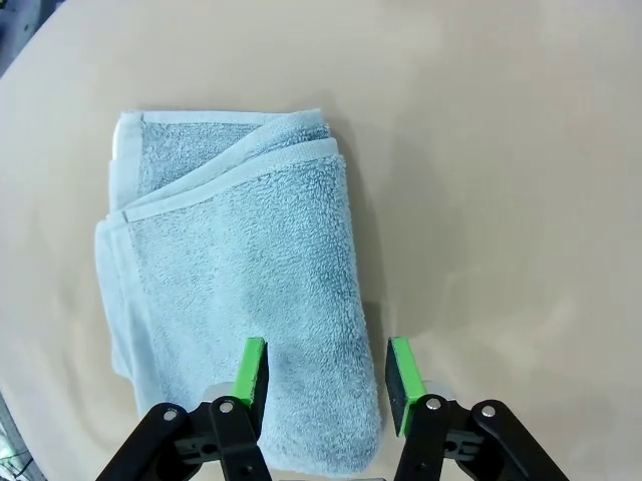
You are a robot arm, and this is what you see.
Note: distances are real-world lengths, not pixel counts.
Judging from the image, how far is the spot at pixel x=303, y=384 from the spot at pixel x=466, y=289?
8.5 centimeters
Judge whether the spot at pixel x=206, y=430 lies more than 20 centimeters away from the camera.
no
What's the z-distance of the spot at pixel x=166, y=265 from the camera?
18.9 centimeters
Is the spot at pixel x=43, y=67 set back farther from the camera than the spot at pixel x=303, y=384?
yes
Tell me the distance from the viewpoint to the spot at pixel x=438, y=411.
9.1 centimeters
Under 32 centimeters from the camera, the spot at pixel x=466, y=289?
yes
